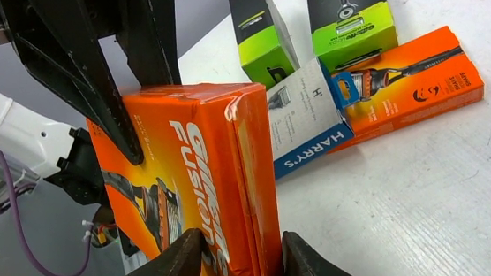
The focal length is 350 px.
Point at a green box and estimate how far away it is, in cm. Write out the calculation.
Location: (351, 20)
Edge pixels: (311, 25), (391, 13)
Span in the image = sqrt((391 - 311)^2 + (25 - 13)^2) = 81 px
Real span: about 10.2 cm
Depth = focal length * real span / span in the image = 350 * 10.2 / 81 = 44.1 cm
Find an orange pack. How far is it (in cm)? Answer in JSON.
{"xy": [426, 78], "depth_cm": 37.8}
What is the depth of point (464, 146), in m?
0.35
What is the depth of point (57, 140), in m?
0.45
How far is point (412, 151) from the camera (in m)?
0.38
